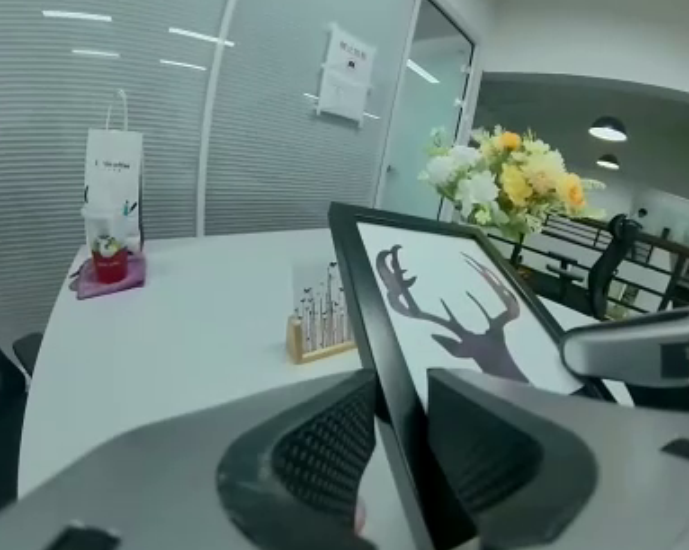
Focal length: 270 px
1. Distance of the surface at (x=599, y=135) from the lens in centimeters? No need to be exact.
roughly 236 cm
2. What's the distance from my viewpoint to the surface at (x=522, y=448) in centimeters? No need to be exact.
roughly 6 cm
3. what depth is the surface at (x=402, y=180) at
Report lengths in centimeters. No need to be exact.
roughly 206 cm
